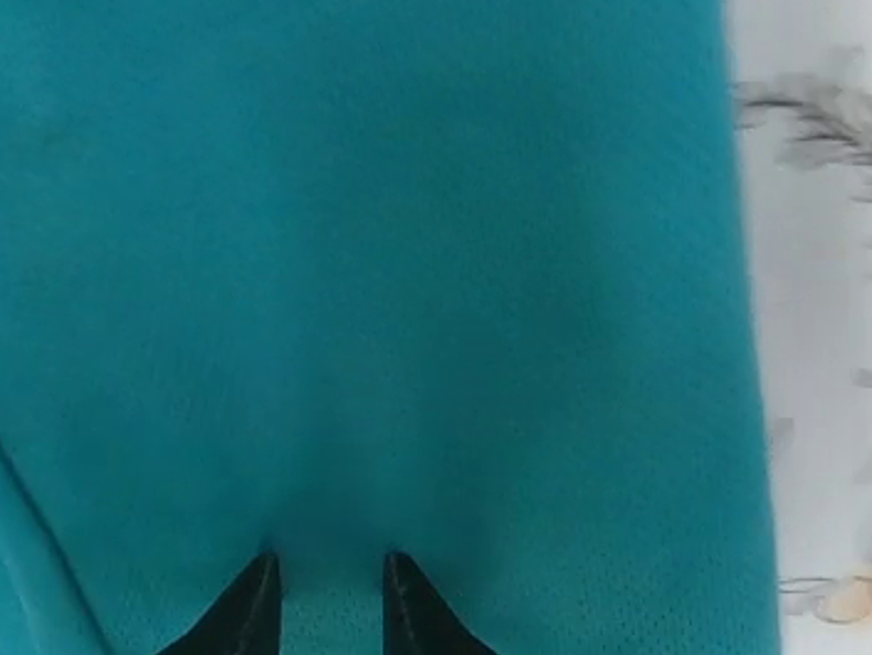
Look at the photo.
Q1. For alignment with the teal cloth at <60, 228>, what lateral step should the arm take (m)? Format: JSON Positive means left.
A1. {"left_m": 0.035}

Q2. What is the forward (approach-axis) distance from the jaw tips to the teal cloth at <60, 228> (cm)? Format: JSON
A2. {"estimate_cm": 2.1}

